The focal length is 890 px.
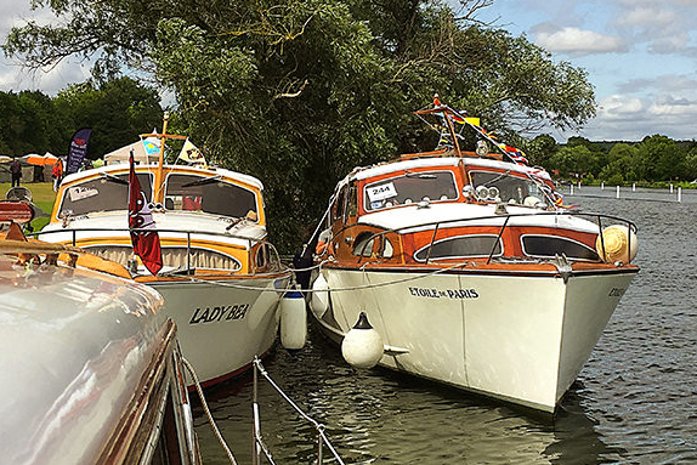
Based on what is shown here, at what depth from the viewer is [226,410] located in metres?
11.1

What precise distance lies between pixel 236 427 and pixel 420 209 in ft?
14.5

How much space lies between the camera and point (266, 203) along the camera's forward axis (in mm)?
23246

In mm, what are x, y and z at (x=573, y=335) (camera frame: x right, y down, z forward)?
(2609, 1195, 10311)

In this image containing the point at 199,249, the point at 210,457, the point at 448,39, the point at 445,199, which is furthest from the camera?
the point at 448,39

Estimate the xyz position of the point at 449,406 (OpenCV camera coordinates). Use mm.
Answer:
(1307, 2239, 11471)

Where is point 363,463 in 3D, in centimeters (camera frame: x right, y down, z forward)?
(16, 247, 954)

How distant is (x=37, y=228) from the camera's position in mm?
24711

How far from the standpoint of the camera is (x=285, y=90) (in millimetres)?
22404

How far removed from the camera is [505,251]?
38.1ft

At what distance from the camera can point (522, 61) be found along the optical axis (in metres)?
25.9

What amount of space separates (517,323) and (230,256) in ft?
12.1

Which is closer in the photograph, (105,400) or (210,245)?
(105,400)

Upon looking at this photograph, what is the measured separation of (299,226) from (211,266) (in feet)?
43.5

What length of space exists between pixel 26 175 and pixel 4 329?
2880 inches

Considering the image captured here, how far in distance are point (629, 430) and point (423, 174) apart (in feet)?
16.8

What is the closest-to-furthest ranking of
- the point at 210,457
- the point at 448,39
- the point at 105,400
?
the point at 105,400 → the point at 210,457 → the point at 448,39

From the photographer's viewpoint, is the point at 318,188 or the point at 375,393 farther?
the point at 318,188

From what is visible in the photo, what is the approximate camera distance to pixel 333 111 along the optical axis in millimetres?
23581

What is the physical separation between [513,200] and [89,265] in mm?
9973

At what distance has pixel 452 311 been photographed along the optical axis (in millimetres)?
11017

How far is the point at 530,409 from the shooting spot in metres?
10.8

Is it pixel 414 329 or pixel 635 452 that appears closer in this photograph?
pixel 635 452
